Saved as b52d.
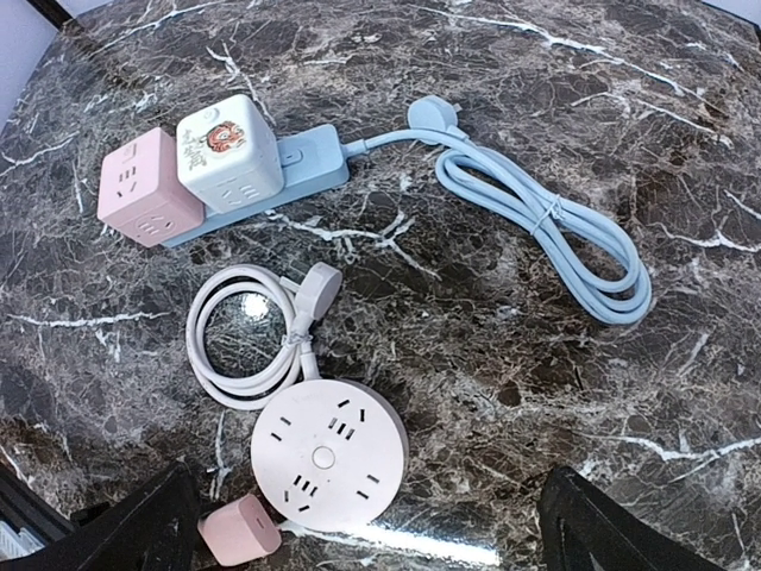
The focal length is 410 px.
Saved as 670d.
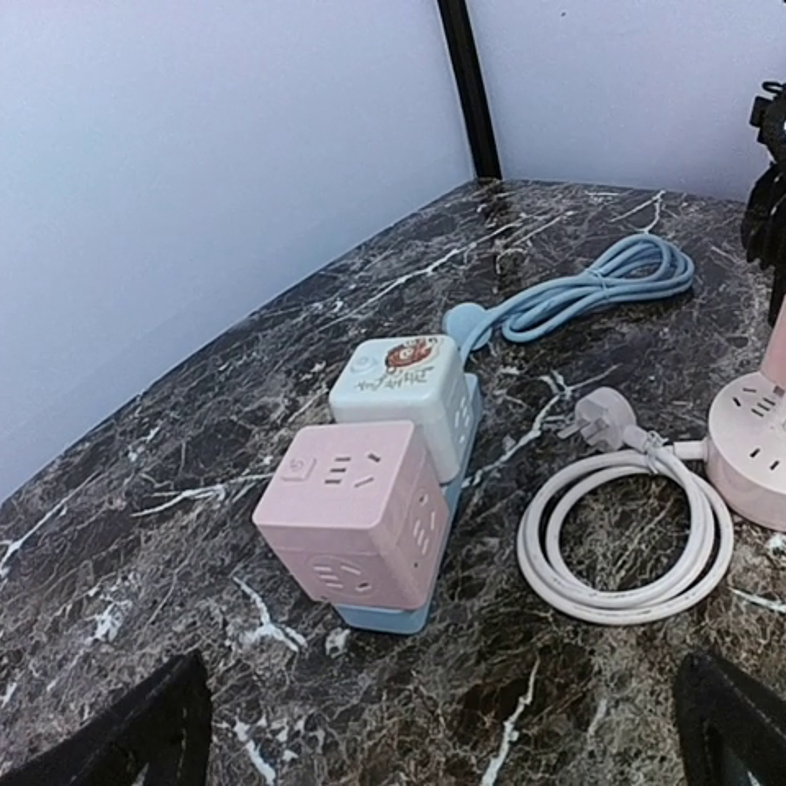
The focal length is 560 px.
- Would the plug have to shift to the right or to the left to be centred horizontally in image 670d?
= left
